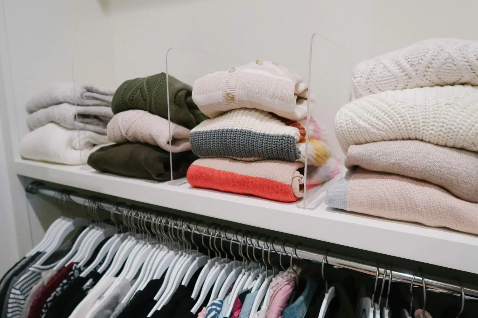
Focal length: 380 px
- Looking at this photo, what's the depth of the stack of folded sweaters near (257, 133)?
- 28.4 inches
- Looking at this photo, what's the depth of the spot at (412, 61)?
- 25.4 inches
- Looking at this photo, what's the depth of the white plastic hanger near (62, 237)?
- 41.9 inches
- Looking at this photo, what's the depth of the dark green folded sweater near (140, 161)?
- 33.1 inches
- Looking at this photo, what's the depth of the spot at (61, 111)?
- 41.6 inches
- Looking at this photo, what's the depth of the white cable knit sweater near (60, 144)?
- 40.4 inches
